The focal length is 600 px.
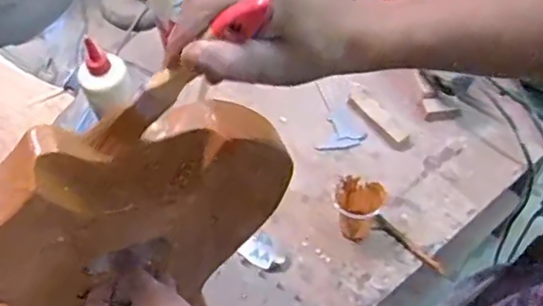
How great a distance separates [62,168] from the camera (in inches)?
16.25

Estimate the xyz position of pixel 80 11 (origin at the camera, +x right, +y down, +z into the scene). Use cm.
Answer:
(-27.2, -20.2, 86.3)

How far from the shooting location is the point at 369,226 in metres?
0.852

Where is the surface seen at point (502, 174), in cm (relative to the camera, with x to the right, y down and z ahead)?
(34.8, 3.2, 90.9)

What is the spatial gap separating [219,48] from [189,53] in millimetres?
18

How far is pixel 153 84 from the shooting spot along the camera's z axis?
39.3cm

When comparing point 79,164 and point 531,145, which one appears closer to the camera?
point 79,164

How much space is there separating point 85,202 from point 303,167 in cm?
51.2

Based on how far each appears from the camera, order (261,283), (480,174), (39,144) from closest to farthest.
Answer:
(39,144)
(261,283)
(480,174)

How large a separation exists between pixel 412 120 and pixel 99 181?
624 mm

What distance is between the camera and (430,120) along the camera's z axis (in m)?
0.952

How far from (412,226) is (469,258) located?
71.6 cm

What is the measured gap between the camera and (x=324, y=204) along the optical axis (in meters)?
0.888

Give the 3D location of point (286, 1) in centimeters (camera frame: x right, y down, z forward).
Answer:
(0.9, -9.0, 35.9)

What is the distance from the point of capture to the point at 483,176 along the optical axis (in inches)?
35.75

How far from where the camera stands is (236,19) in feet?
1.144

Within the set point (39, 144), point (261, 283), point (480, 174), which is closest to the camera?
point (39, 144)

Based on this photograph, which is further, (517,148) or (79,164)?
(517,148)

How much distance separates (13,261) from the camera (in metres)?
0.455

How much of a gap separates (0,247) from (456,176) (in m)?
0.669

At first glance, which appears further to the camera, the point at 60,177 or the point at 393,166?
the point at 393,166

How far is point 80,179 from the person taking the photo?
0.425 meters

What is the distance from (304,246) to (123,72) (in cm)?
34.5
